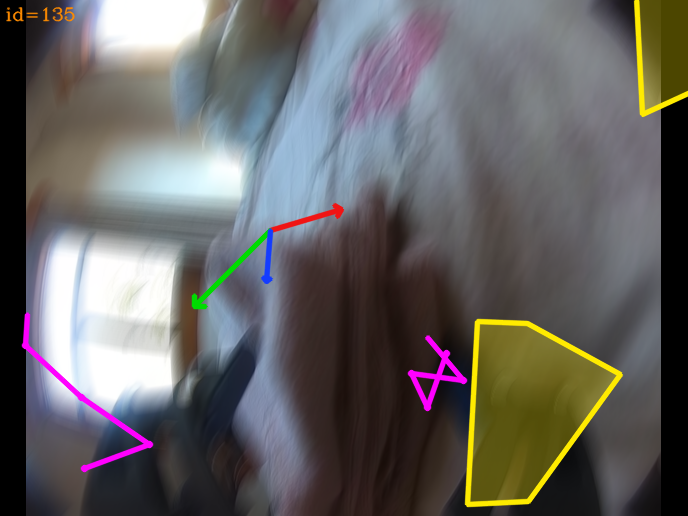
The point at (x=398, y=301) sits 8.9 centimetres from the camera.
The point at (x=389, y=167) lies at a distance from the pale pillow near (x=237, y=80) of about 74.0 centimetres.
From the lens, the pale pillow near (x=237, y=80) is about 52.0 centimetres away.
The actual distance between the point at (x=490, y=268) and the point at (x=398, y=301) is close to 3.6 centimetres.
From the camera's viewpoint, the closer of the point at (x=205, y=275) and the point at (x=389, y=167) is the point at (x=389, y=167).
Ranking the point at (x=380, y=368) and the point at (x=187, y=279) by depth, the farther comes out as the point at (x=187, y=279).
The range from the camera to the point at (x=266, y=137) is 68.6 centimetres.
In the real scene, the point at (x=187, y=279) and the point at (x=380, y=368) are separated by 175.6 centimetres, point to point.
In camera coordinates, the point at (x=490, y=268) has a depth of 7.4 centimetres.
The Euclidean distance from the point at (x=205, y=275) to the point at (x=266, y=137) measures 118.8 centimetres.
